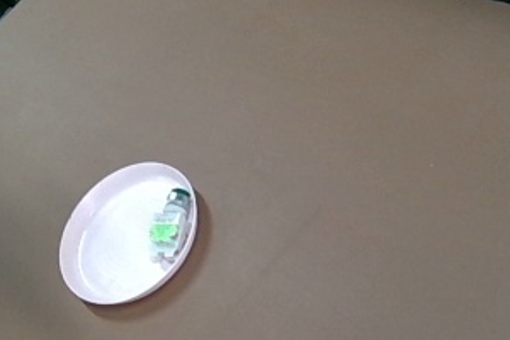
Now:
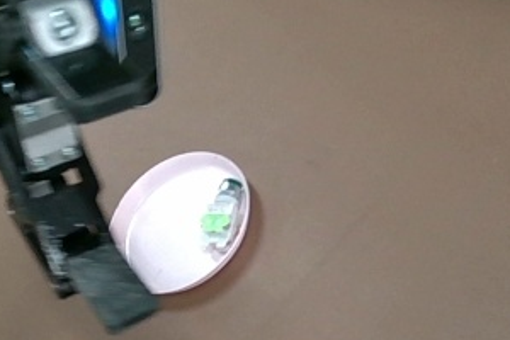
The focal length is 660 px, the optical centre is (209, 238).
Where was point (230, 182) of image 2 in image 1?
[178, 192]
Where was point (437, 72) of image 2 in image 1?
[378, 80]
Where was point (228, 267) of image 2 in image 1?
[177, 276]
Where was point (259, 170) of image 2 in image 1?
[206, 179]
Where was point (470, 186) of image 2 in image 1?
[407, 191]
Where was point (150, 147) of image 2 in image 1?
[102, 158]
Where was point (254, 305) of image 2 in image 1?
[201, 313]
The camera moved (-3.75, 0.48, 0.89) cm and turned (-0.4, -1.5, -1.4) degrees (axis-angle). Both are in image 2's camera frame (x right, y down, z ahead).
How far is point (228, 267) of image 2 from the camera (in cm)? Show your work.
Same point in image 1: (177, 276)
Lens distortion: small
Corrected for the turn = (177, 276) rotated by (0.4, 1.5, 1.4) degrees = (193, 271)
Shift in x = 193 - 228 = -35 px
Pixels from centre = 193 - 209 = -16 px
Depth = (focal length × move right - pixels from centre × move ahead) / shift = (660 × (-3.75) - (-16) × 0.89) / (-35) = (-2475 - (-14.24)) / (-35) = -2460.76 / (-35) = 70.3 cm
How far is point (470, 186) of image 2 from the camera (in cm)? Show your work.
Same point in image 1: (407, 191)
Lens distortion: small
Corrected for the turn = (407, 191) rotated by (0.4, 1.5, 1.4) degrees = (427, 191)
Shift in x = 427 - 470 = -43 px
Pixels from centre = 427 - 209 = 218 px
Depth = (focal length × move right - pixels from centre × move ahead) / shift = (660 × (-3.75) - 218 × 0.89) / (-43) = (-2475 - 194.02) / (-43) = -2669.02 / (-43) = 62.1 cm
